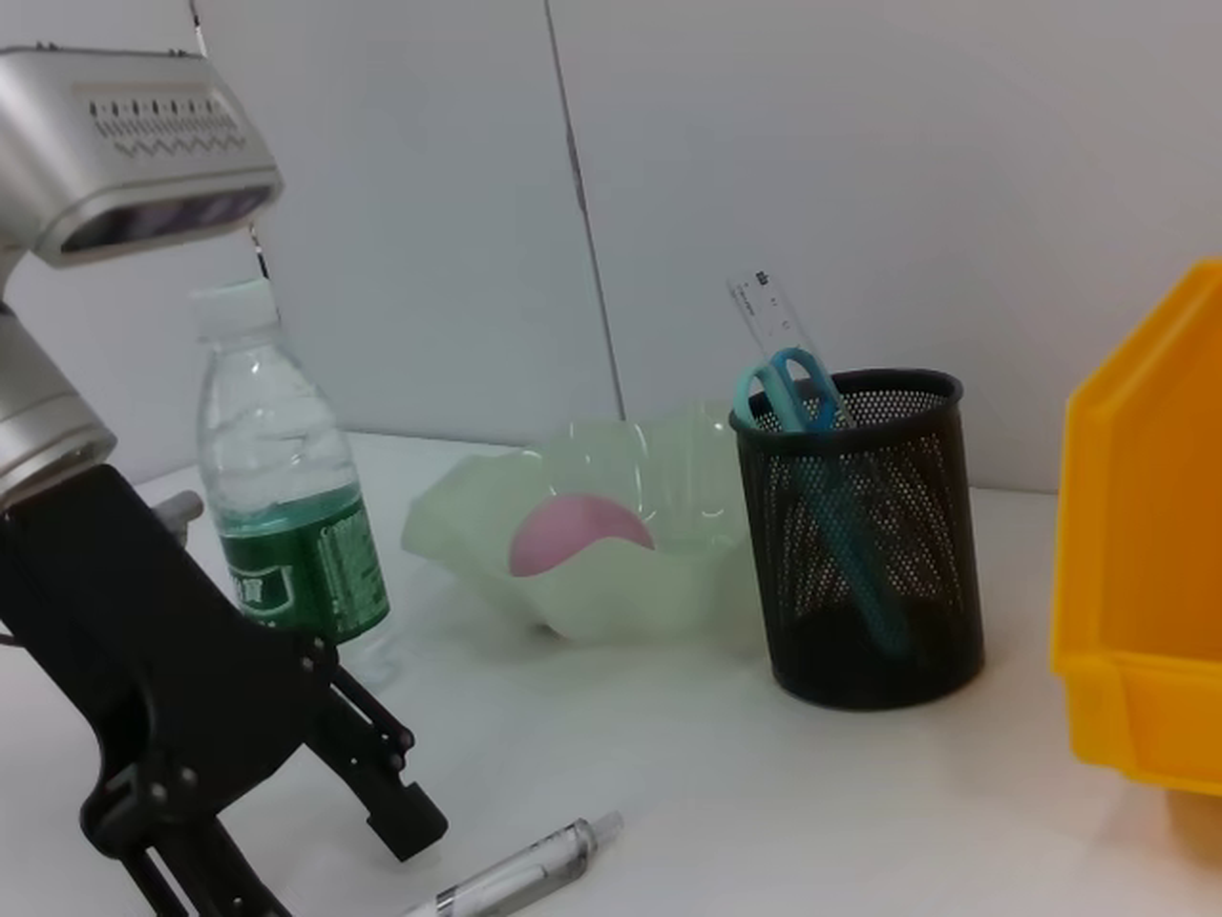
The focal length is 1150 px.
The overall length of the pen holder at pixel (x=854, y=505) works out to 13 cm.
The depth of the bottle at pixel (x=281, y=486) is 46 cm.
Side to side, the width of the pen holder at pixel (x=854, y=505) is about 8 cm.
